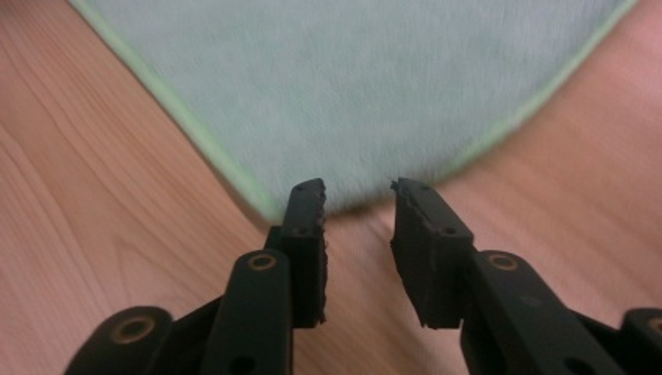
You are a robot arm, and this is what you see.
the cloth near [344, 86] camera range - 142 mm
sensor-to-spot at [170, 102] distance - 154 mm
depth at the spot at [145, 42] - 169 mm
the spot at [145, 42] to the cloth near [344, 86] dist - 106 mm
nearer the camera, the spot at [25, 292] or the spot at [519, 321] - the spot at [519, 321]
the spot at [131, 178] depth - 142 mm
